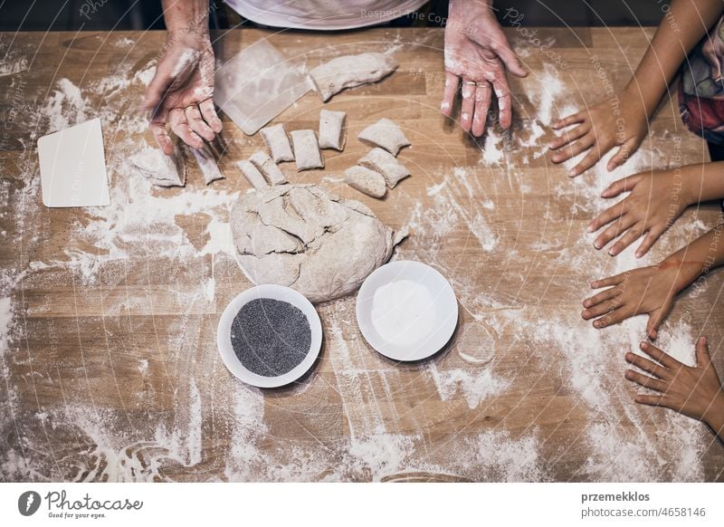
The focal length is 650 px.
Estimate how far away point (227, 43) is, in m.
0.984
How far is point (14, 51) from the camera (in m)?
0.987
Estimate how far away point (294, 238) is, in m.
0.894
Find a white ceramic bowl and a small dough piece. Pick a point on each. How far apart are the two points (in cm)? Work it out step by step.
White ceramic bowl: at (274, 295), depth: about 88.7 cm
Small dough piece: at (351, 72), depth: about 96.6 cm
Difference across the image: about 34.4 cm
Depth difference = 96.6 - 88.7 = 7.9 cm
Distance = sqrt(difference across the image^2 + depth difference^2) = sqrt(34.4^2 + 7.9^2) = 35.3 cm
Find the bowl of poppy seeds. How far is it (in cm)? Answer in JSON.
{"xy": [269, 336], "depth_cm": 86.9}
